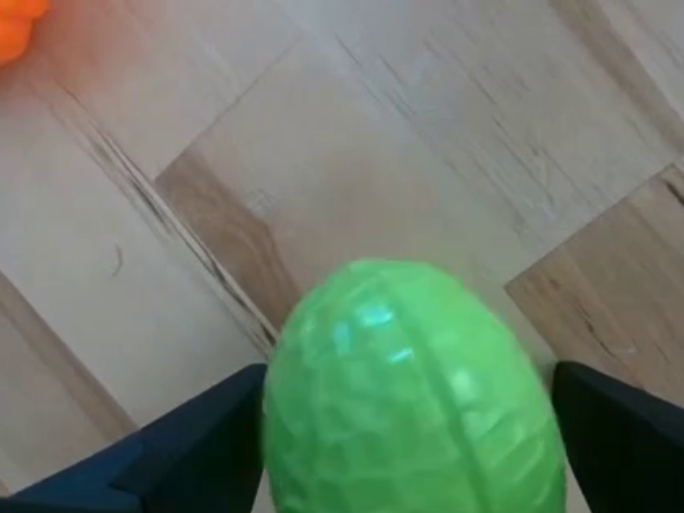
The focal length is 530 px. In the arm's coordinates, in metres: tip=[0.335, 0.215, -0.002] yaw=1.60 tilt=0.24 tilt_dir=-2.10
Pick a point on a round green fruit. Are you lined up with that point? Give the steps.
Round green fruit: at (412, 427)
Spot straight below the gripper: (417, 385)
Error right in the image ≈ 0.002 m
Error up in the image ≈ 0.006 m (as if seen from straight overhead; perspective puts the point's pixel below the landing spot)
Image right, in the arm's axes = (cos(yaw), sin(yaw)) = (cos(1.60), sin(1.60)) = (-0.029, 1.000)
Image up, in the arm's axes = (-sin(yaw), cos(yaw)) = (-1.000, -0.029)
Move = error right * image right + error up * image up = 0.002 * (-0.029, 1.000) + 0.006 * (-1.000, -0.029) = (-0.006, 0.002) m
New position = tip + move = (0.335, 0.215) + (-0.006, 0.002) = (0.329, 0.217) m
Length of the move = sqrt((-0.006)^2 + 0.002^2) = 0.006 m
Lined up (within 0.02 m)? 0.006 < 0.02, so yes
